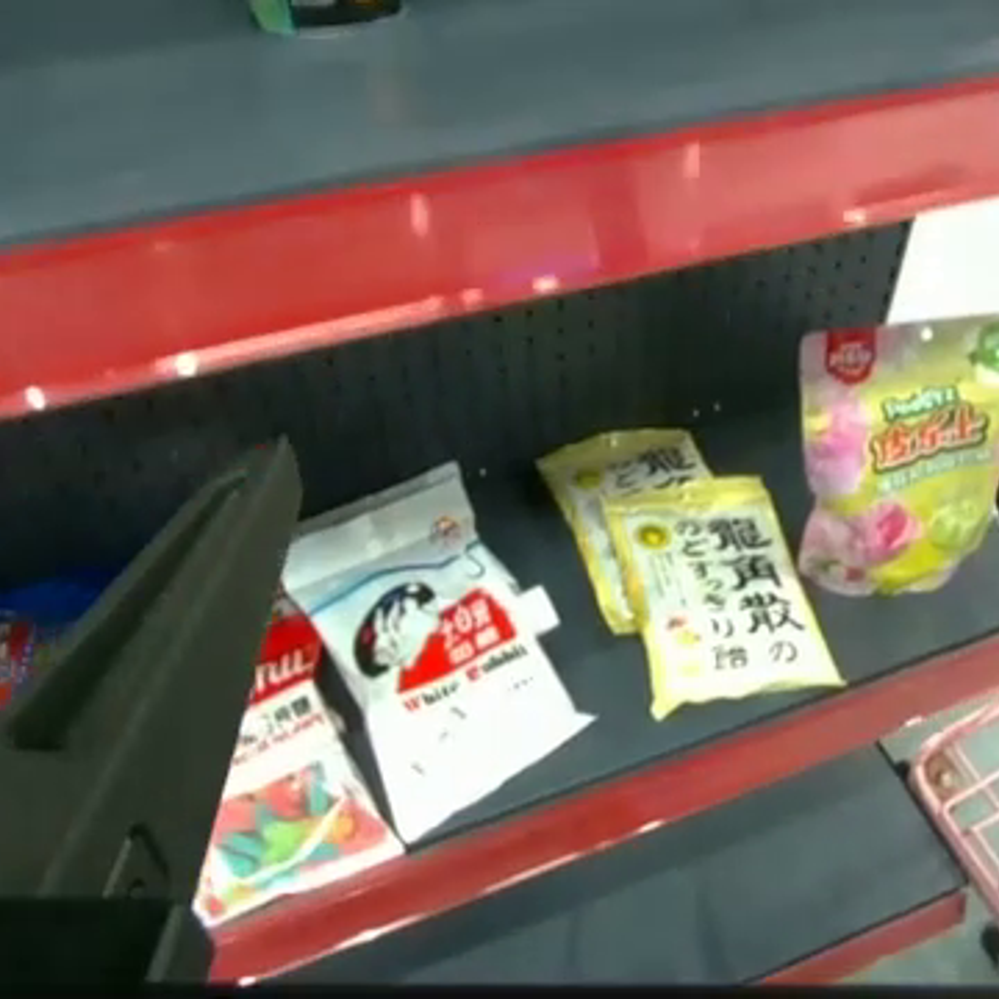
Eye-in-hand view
what depth is the snack bags at column 728, row 570 at
Answer in a sentence.
The snack bags at column 728, row 570 sits about 25.6 inches away.

How wide must the gripper open to fit around the snack bags at column 728, row 570? Answer in a sentence.
My estimate is 4.7 inches.

